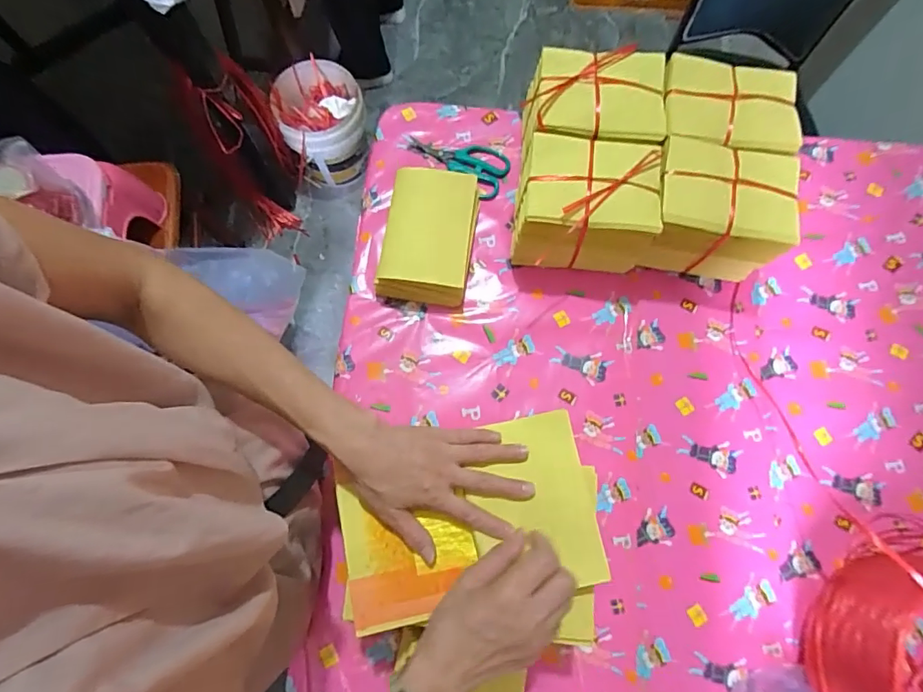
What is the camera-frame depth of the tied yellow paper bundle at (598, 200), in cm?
63.5
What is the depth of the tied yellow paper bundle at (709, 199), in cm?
63.3
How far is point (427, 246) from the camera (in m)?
0.617
